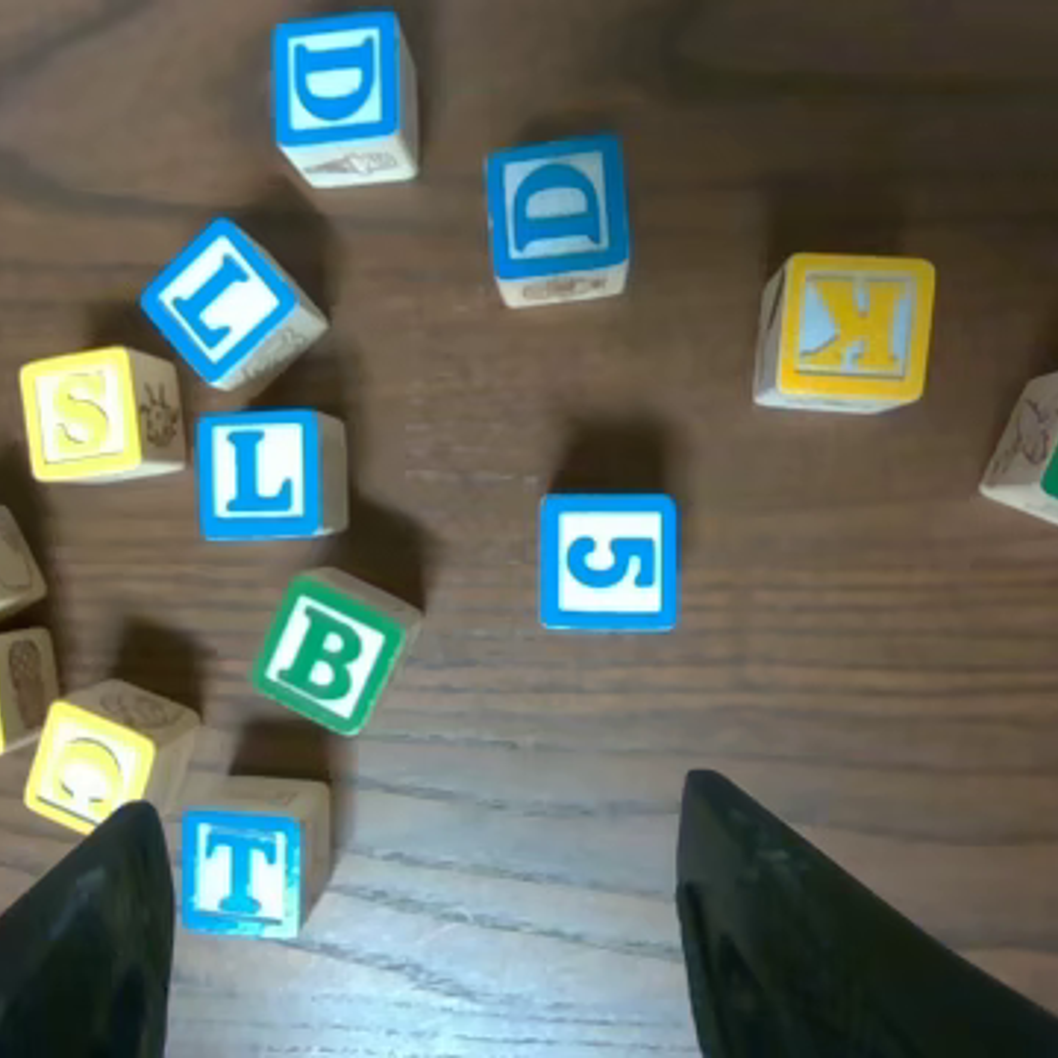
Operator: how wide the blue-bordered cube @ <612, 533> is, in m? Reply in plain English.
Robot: About 0.030m.
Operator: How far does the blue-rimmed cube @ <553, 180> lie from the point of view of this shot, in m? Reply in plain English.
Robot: Roughly 0.214m from the viewpoint.
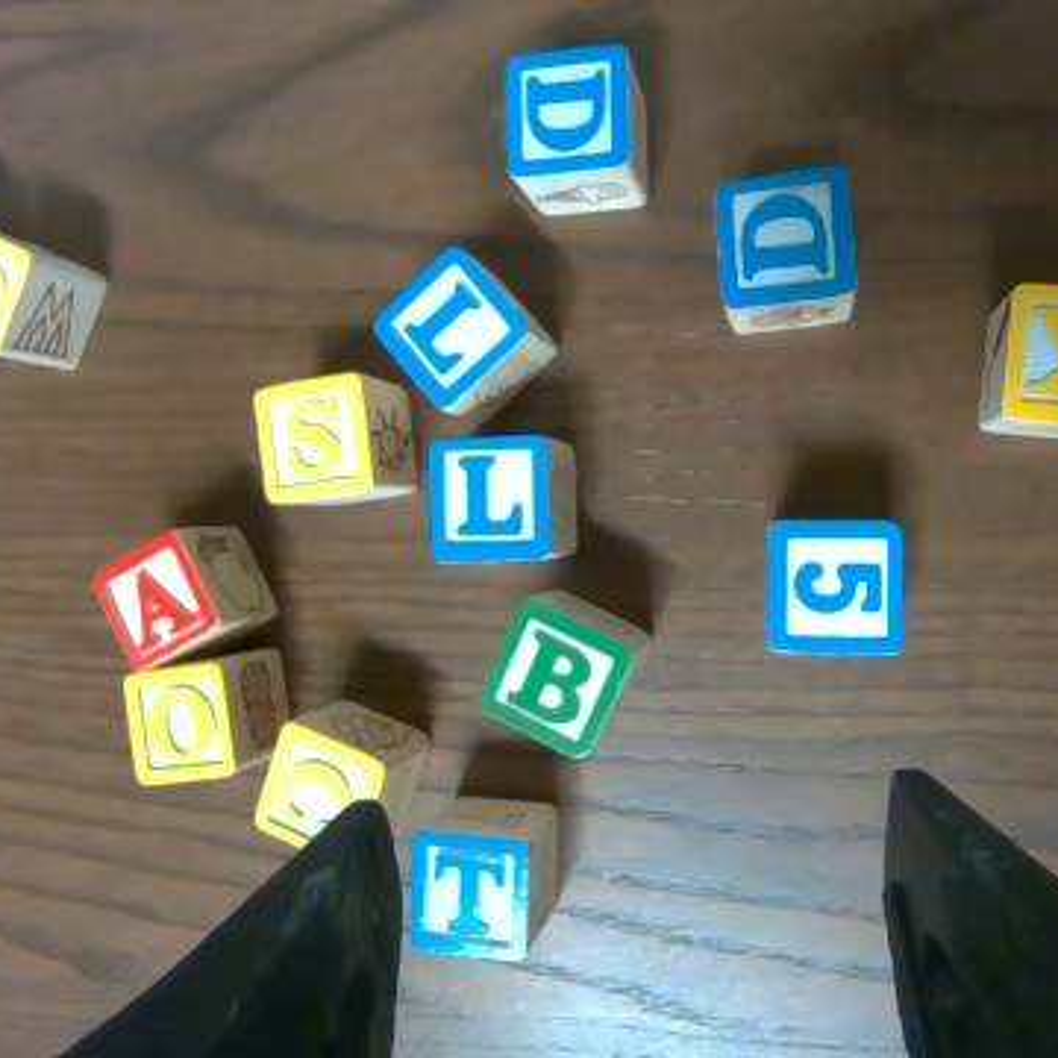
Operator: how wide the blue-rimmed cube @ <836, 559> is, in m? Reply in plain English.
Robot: About 0.030m.
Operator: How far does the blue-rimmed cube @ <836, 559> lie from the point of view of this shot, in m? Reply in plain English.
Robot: Roughly 0.215m from the viewpoint.
